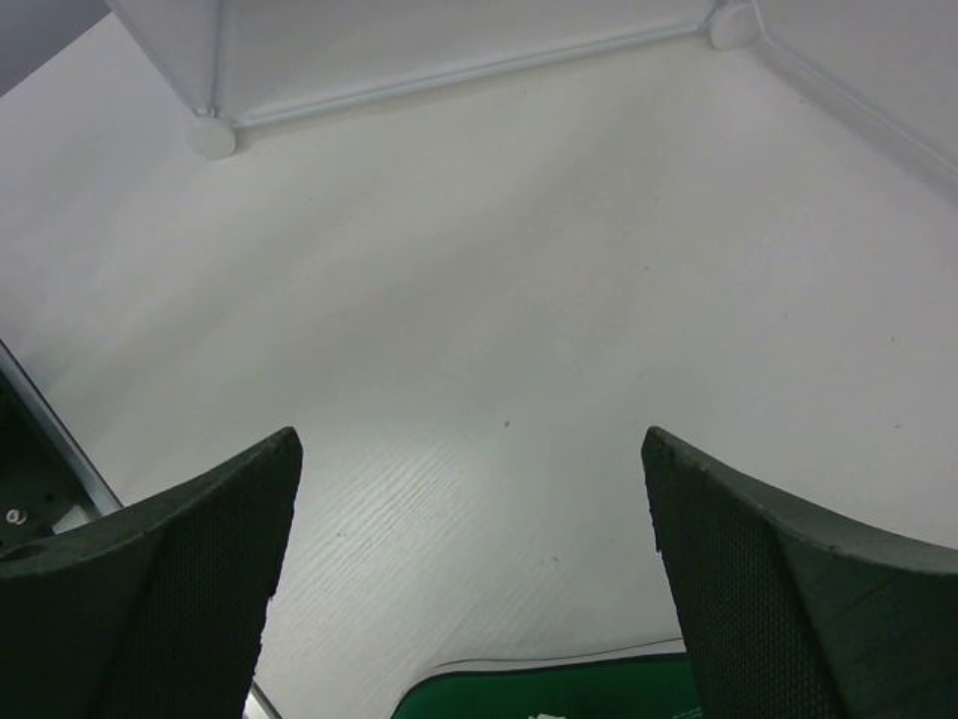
Left of the end effector or right of it, where's the green shoe? Tell me briefly. To reach the green shoe, the hand has to go right.
